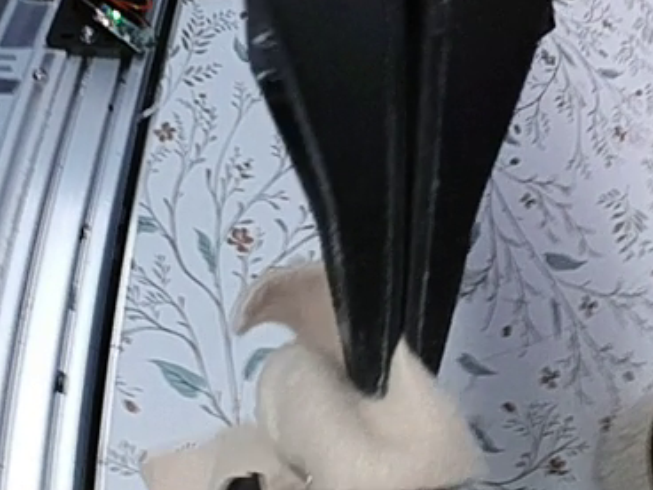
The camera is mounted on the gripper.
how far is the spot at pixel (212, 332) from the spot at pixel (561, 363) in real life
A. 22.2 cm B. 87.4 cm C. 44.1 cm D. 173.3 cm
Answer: A
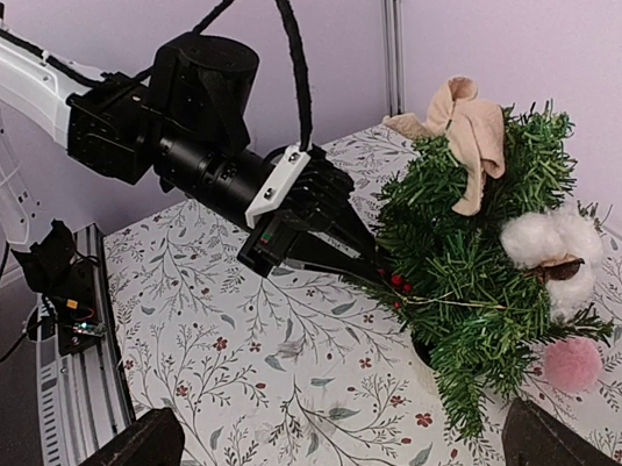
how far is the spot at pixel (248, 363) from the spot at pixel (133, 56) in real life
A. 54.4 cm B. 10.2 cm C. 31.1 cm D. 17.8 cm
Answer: A
